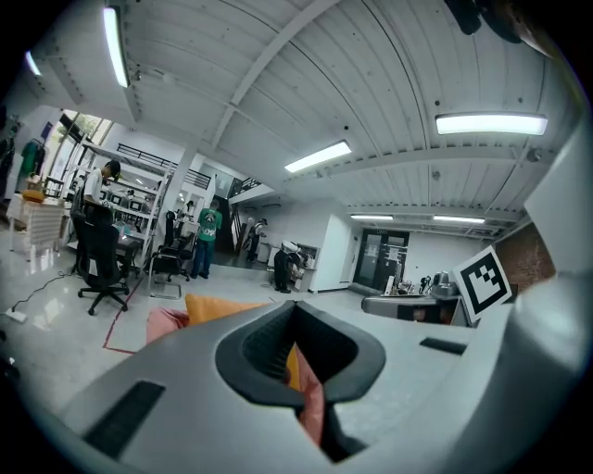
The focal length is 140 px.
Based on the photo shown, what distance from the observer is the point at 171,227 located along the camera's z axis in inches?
83.36

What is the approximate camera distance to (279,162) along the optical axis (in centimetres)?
288.4

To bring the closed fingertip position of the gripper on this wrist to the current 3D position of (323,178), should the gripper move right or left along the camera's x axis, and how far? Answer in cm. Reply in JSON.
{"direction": "right", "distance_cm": 56.3}

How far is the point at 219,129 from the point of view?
1.791 metres

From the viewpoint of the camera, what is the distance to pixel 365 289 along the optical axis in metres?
4.887

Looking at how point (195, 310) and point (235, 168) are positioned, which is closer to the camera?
point (195, 310)

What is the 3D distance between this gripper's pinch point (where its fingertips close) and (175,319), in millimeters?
508

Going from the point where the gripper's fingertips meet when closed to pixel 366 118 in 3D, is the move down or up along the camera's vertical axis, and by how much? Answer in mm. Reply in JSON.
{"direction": "up", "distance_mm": 1498}

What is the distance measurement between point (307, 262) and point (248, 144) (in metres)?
3.120

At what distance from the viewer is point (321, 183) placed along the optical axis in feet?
11.074

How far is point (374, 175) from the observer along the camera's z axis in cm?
242.8

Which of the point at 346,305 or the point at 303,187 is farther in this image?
the point at 303,187

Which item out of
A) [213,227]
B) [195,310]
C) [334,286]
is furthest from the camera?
[334,286]

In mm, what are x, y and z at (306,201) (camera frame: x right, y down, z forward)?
(380, -1123, 4596)

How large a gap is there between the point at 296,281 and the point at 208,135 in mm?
4013

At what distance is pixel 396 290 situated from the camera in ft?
5.513

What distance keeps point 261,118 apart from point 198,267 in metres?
3.006

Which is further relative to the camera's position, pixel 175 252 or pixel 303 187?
pixel 303 187

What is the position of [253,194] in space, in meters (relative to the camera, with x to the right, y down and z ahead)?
(-1.568, -1.514, 5.066)

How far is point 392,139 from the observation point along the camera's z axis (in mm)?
1472

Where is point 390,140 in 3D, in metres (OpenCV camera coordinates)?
(1.331, -1.319, 1.501)

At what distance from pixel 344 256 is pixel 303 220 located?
6.267ft

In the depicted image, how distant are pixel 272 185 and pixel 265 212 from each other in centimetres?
264.9

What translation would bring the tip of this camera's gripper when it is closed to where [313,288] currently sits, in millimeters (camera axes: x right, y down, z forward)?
(519, 1459, 3653)

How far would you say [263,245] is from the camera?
17.594 feet

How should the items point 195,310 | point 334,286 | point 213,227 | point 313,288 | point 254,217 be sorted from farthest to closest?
point 254,217 > point 334,286 > point 313,288 > point 213,227 > point 195,310

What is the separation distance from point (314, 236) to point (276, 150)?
8.388 feet
